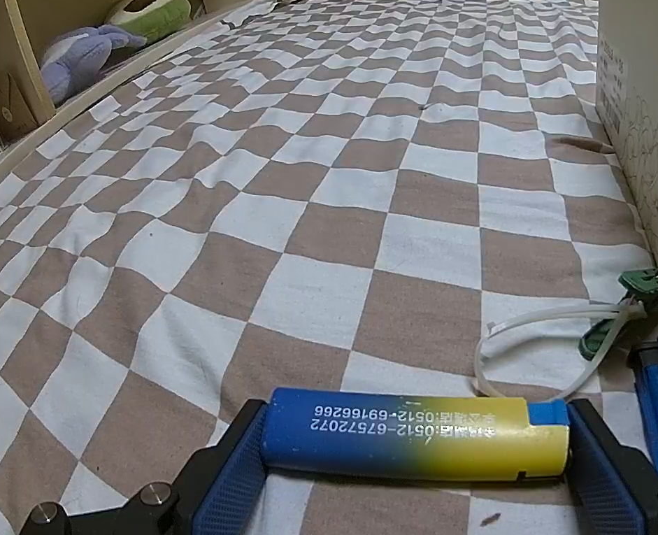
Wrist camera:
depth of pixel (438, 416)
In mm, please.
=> ~96 millimetres
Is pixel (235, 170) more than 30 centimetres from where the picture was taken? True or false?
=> false
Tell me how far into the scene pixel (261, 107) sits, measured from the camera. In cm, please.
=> ~32.1 centimetres
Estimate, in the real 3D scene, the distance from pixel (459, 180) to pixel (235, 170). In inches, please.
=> ~4.9 inches
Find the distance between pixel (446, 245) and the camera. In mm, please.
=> ~163 millimetres
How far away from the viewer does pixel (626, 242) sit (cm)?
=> ~15.2 centimetres
